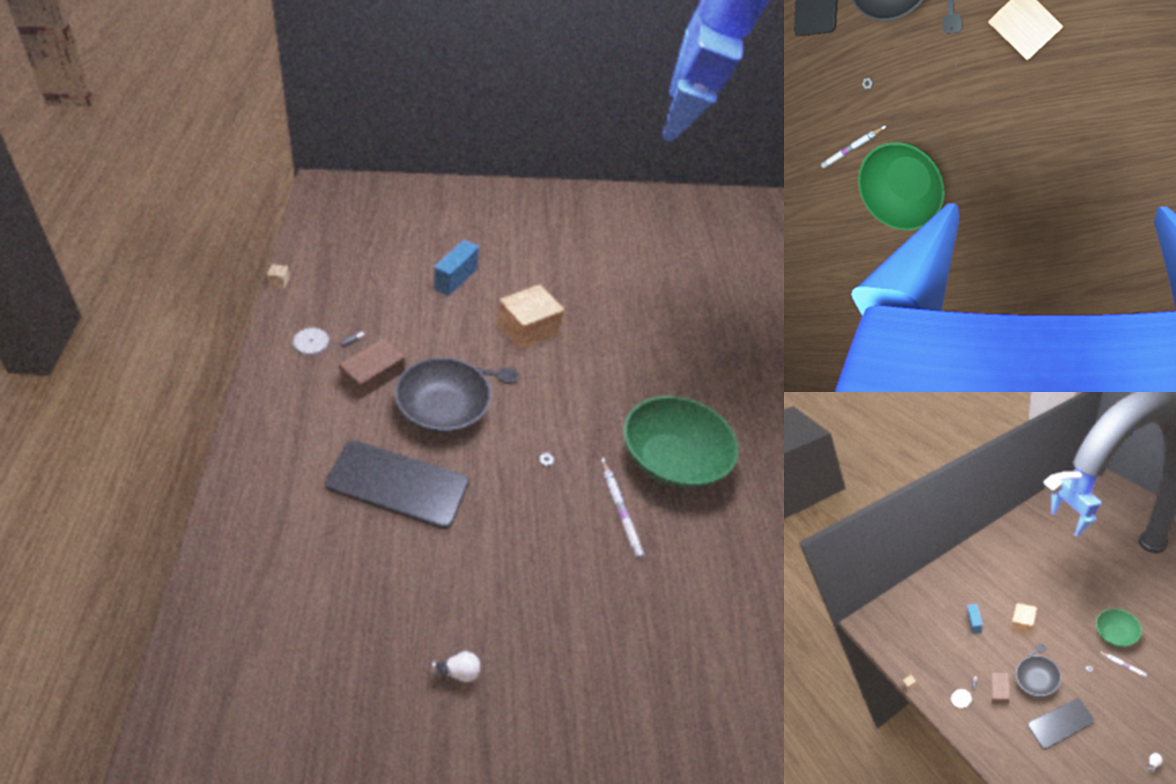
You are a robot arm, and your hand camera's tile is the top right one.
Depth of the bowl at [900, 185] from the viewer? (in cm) 48.5
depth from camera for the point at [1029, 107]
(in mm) 423
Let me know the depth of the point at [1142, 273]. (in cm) 49.0
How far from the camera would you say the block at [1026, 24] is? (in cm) 34.6
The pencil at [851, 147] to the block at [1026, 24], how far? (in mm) 285
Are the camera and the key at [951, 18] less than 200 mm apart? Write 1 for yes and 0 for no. 0
